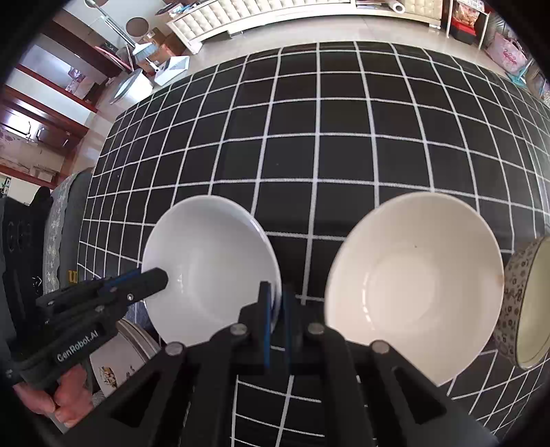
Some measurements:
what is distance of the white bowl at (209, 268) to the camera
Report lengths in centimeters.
About 16.4 centimeters.

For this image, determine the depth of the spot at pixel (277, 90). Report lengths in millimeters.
About 198 millimeters.

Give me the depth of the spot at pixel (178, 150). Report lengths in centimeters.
About 22.8 centimeters.

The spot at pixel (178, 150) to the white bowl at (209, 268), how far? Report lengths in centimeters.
About 16.1 centimeters.

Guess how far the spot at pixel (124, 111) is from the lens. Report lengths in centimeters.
About 32.6 centimeters.

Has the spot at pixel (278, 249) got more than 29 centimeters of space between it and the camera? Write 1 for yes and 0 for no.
0

